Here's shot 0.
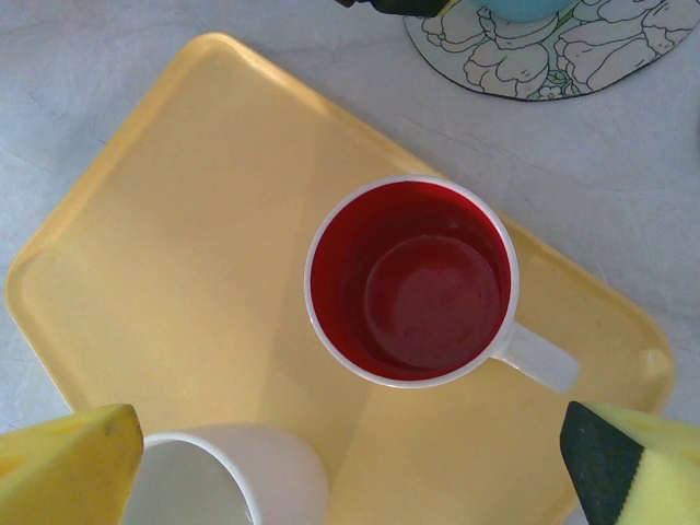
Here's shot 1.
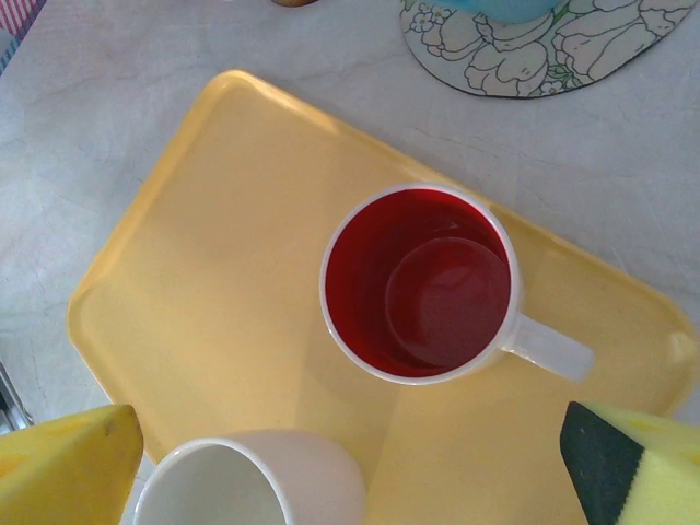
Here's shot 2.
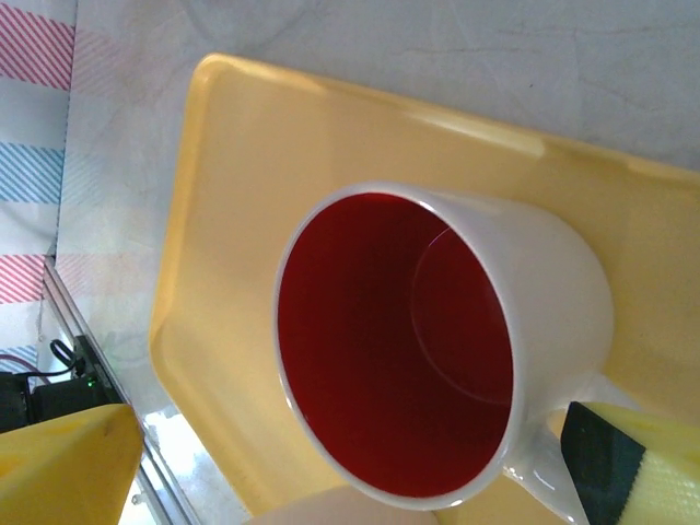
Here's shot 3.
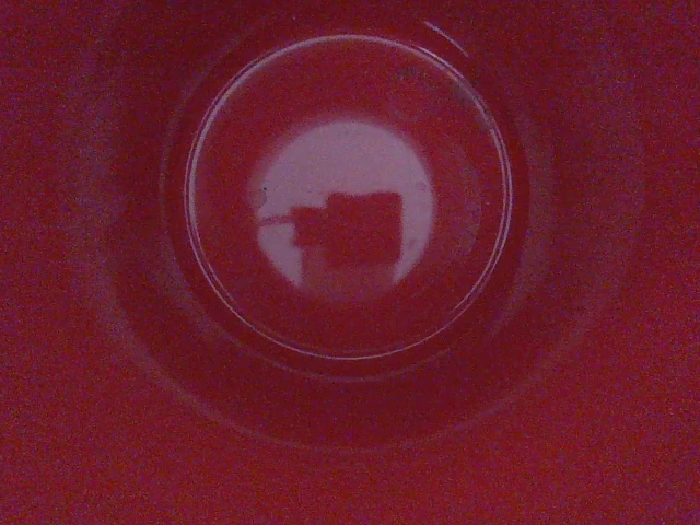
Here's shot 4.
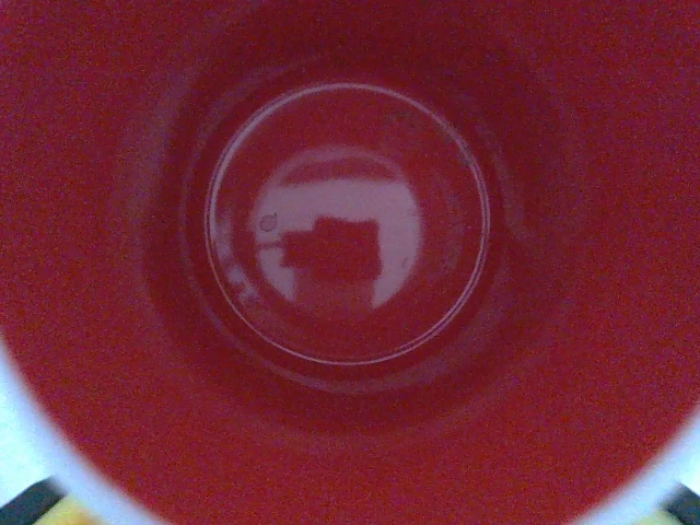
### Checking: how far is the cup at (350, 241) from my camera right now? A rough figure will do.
~0.11 metres

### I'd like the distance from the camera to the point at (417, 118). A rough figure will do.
~0.11 metres

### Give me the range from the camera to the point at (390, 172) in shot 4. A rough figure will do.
~0.11 metres

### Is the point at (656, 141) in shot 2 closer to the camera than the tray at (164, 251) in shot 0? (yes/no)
Yes

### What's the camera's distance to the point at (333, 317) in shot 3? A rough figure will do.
~0.11 metres

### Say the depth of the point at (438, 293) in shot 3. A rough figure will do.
~0.10 metres

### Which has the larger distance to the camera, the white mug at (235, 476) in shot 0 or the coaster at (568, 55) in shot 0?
The coaster

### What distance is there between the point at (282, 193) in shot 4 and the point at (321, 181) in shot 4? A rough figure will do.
~0.01 metres

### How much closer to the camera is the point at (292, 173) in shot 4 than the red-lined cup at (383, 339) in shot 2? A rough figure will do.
0.06 metres

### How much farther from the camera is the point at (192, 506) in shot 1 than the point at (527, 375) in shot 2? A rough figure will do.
0.12 metres

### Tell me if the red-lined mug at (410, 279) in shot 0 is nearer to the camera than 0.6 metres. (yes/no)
Yes

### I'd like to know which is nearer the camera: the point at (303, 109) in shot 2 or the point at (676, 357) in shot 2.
The point at (676, 357) in shot 2

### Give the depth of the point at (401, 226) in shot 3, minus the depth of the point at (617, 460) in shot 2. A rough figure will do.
0.03 metres

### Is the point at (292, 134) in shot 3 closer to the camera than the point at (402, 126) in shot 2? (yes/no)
Yes

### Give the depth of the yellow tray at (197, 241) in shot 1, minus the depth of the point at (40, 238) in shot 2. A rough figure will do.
-0.34 metres

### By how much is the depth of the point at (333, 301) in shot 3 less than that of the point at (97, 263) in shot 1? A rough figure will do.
0.27 metres

